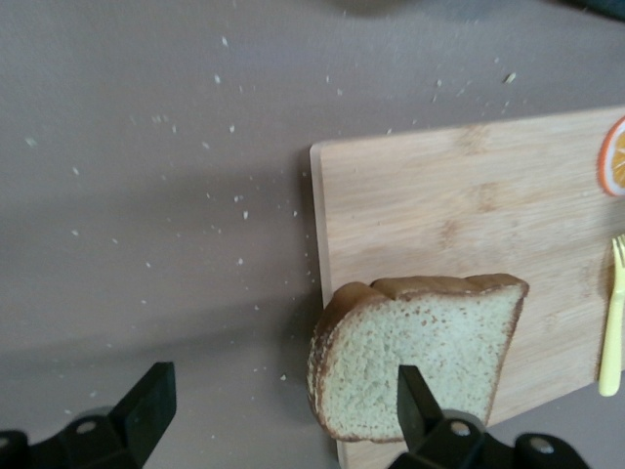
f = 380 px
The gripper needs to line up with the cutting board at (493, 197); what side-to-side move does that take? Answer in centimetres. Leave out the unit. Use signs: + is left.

-12.5

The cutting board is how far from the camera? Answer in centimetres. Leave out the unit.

24.0

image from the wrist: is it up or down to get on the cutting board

up

